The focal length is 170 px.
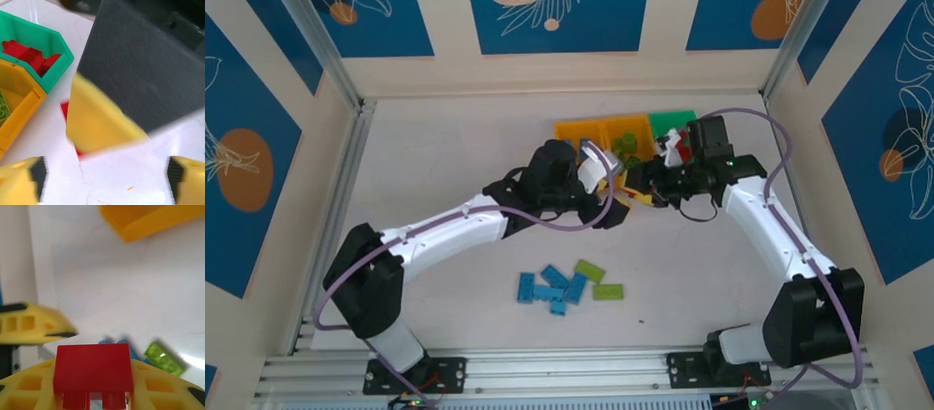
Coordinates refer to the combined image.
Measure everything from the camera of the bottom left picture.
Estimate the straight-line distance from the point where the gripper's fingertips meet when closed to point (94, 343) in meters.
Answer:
0.352

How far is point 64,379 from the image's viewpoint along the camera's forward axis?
0.221 ft

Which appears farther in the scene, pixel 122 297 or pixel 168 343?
pixel 122 297

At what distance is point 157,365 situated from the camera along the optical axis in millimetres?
288

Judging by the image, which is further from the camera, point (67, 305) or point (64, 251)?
point (67, 305)

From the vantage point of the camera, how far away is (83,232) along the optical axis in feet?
1.337

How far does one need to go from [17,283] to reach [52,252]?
28.8 cm

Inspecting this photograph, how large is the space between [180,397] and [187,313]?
216mm

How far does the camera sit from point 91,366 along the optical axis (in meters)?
0.071

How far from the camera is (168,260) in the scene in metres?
0.259

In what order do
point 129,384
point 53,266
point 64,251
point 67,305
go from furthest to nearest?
point 53,266 > point 67,305 > point 64,251 > point 129,384

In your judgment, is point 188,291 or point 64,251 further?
point 64,251

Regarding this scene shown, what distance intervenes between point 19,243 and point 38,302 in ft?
0.882

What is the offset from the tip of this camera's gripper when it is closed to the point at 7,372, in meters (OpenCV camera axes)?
(-0.078, 0.022, 0.045)

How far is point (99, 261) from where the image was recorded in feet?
1.235

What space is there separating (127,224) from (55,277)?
353 millimetres

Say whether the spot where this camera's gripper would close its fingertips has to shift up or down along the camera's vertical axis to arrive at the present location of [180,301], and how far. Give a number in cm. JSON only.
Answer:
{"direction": "up", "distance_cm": 4.3}

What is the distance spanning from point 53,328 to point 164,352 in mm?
224

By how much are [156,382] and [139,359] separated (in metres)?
0.276

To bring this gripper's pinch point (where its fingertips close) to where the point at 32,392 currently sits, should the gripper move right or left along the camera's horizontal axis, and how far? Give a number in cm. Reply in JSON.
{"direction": "left", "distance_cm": 2.1}

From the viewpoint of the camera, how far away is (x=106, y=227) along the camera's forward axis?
1.136 ft

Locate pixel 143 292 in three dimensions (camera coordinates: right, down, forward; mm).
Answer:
(72, -28, 302)

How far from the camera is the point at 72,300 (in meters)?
0.494

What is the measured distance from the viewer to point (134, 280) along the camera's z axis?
31.2cm

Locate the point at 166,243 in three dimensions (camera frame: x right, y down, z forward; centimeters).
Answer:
(9.7, -9.7, 25.7)

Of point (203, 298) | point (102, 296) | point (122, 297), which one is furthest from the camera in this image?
point (102, 296)

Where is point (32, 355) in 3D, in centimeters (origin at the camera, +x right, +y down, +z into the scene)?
(-34.7, 23.9, 81.3)
